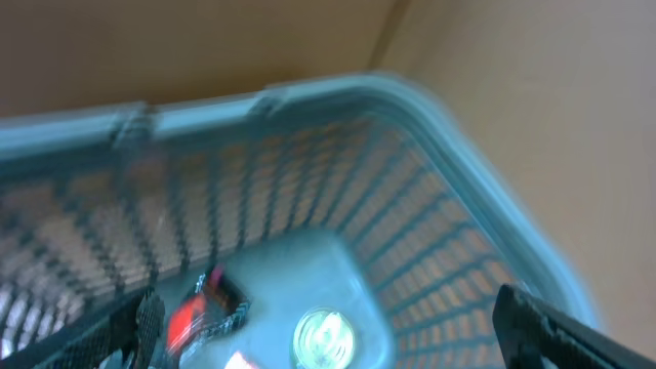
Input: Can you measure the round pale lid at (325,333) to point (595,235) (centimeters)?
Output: 43.7
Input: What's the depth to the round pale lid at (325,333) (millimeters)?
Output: 431
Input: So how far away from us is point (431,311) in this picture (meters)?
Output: 0.388
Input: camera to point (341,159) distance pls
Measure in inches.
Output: 14.5
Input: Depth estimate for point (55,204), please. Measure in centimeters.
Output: 23.5
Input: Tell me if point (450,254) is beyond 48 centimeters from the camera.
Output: No
